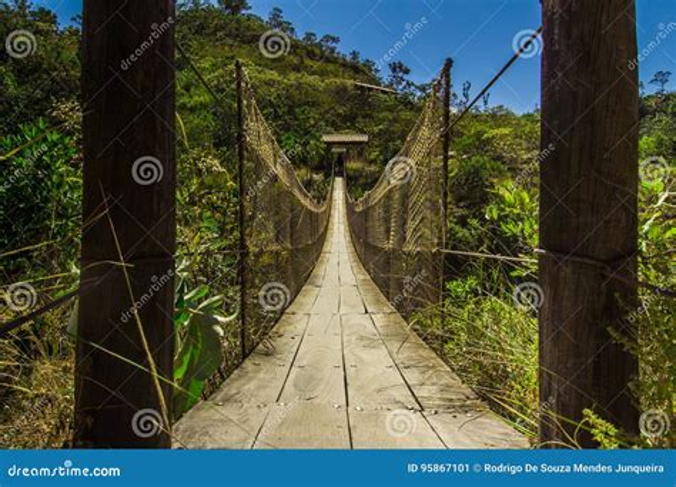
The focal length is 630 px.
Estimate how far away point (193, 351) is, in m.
2.616
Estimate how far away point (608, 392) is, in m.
1.938
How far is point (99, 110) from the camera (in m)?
1.827
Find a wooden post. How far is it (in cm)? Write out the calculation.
Pixel: (241, 205)
Edge pixels: (238, 60), (244, 356)
Size in the image = sqrt((244 - 238)^2 + (356 - 60)^2) = 296 px
True size: about 165.0 cm
Distance = focal length * true size / size in the image = 630 * 165.0 / 296 = 351.2 cm
